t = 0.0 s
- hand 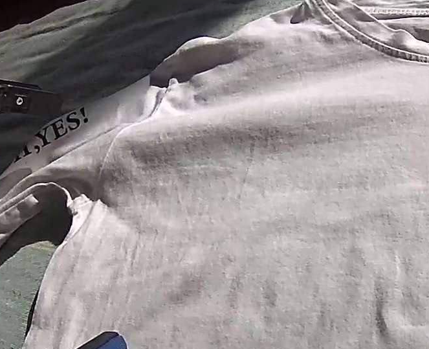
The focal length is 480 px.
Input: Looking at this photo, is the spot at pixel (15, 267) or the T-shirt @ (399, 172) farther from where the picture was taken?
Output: the spot at pixel (15, 267)
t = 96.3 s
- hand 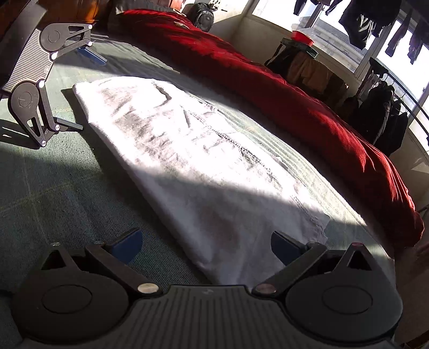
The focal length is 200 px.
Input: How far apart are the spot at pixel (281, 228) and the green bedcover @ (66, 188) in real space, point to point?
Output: approx. 263 mm
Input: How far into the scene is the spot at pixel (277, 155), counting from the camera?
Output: approx. 406 mm
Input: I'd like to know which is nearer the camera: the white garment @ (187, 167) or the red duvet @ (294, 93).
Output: the white garment
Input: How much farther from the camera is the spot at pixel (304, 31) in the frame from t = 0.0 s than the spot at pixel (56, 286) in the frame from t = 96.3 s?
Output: 286 mm
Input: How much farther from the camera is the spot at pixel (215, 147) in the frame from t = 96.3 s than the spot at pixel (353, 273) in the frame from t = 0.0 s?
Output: 116 mm
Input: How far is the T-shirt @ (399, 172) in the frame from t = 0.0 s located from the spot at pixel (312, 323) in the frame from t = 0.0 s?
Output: approx. 88 mm
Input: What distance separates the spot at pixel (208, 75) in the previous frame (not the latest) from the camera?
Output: approx. 350 mm
